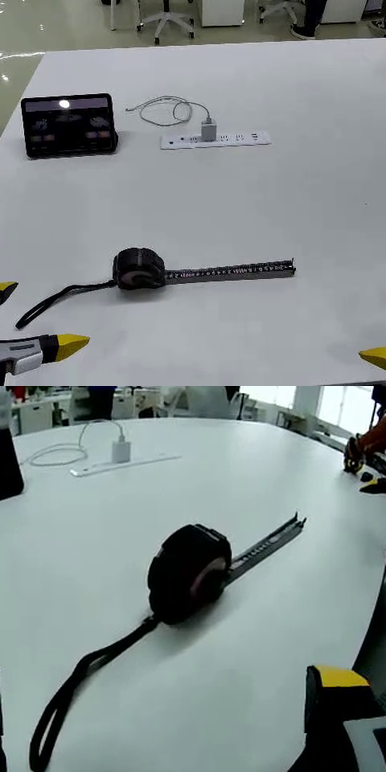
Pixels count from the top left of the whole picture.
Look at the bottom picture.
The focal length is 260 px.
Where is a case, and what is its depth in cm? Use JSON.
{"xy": [188, 572], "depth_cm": 21.3}
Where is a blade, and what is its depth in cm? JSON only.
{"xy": [267, 545], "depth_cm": 35.6}
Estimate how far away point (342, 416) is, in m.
3.675
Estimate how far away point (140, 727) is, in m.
0.166
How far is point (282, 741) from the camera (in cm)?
15.3
